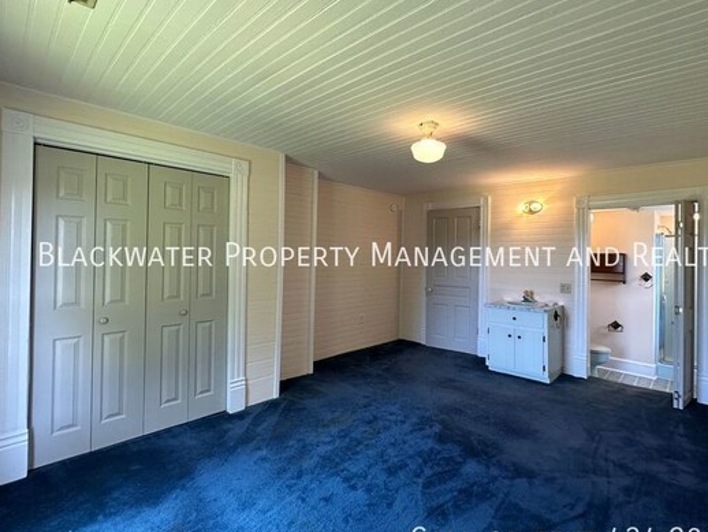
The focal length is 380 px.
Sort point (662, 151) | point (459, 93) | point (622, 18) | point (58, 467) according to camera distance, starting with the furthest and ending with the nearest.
point (662, 151)
point (58, 467)
point (459, 93)
point (622, 18)

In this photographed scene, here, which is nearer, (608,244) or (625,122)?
(625,122)

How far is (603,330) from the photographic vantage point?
5594mm

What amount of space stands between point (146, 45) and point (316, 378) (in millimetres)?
3520

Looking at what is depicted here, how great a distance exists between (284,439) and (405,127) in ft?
8.55

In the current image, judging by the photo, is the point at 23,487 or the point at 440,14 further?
the point at 23,487

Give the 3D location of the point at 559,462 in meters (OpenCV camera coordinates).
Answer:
(1.44, 1.36, 2.57)

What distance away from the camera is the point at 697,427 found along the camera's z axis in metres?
2.99

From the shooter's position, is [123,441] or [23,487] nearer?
[23,487]

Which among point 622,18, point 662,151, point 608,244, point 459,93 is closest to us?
point 622,18

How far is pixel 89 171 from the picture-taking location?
2.77 meters

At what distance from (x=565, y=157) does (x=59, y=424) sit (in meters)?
4.68

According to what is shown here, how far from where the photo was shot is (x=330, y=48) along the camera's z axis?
184 centimetres

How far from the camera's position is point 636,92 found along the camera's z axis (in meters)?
2.10

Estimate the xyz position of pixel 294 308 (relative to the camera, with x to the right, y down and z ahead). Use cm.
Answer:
(-68, 49, 452)

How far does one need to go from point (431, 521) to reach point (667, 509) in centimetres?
137

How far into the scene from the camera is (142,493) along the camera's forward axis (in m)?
2.40

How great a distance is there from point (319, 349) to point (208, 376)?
1.86m

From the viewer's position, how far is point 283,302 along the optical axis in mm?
4435

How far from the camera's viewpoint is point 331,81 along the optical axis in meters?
2.20

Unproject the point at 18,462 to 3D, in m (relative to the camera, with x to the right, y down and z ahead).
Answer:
(-2.06, 1.21, 2.55)

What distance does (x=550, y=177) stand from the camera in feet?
14.3

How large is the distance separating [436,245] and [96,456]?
451 cm
